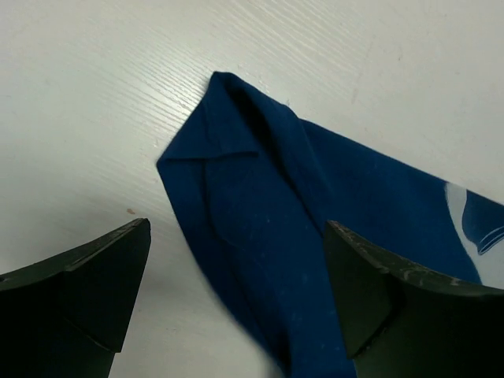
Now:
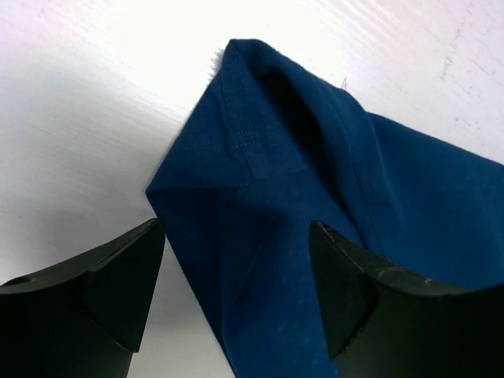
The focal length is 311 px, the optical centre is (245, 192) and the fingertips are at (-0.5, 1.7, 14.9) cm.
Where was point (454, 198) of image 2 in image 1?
[367, 181]
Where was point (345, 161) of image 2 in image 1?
[286, 148]
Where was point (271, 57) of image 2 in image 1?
[239, 83]
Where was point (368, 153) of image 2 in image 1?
[303, 146]
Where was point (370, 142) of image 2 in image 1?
[304, 138]
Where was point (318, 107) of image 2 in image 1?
[269, 115]
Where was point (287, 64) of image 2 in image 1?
[249, 88]
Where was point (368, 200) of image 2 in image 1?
[305, 175]
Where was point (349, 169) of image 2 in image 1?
[289, 153]
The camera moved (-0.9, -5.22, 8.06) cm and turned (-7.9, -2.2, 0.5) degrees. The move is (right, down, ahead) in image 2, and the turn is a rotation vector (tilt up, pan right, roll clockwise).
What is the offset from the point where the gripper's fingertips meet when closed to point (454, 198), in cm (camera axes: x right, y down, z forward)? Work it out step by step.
Match in image 1: (367, 181)
Lens distortion: small
Without the rotation = (367, 181) rotated by (7.9, 2.2, -0.5) degrees = (383, 136)
Shift in x = 383 - 454 = -71 px
Pixels from centre = 383 - 245 = 138 px
Depth = (focal length * move right - pixels from centre * move ahead) / shift = (311 * (-0.9) - 138 * 8.06) / (-71) = (-279.9 - 1112.28) / (-71) = -1392.18 / (-71) = 19.6 cm
Right of the camera: about 13.4 cm
Down from the camera: about 0.4 cm
Offset = (right, down, depth) - fingertips = (13.4, 0.4, 19.6) - (-0.5, 1.7, 14.9) = (13.9, -1.3, 4.7) cm
Between the fingers? no
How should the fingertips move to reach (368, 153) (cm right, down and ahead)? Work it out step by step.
Match in image 1: (303, 146)
Lens distortion: small
Without the rotation = (303, 146) rotated by (7.9, 2.2, -0.5) degrees = (317, 100)
Shift in y = 100 - 153 = -53 px
Pixels from centre = 100 - 192 = -92 px
Depth = (focal length * move down - pixels from centre * move ahead) / shift = (311 * (-5.22) - (-92) * 8.06) / (-53) = (-1623.42 - (-741.52)) / (-53) = -881.9 / (-53) = 16.6 cm
Right of the camera = (x - centre x) * depth / focal length = (368 - 245) * 16.6 / 311 = 6.6 cm
Down from the camera = (y - centre y) * depth / focal length = (153 - 192) * 16.6 / 311 = -2.1 cm
Offset = (right, down, depth) - fingertips = (6.6, -2.1, 16.6) - (-0.5, 1.7, 14.9) = (7.1, -3.8, 1.7) cm
Between the fingers? no
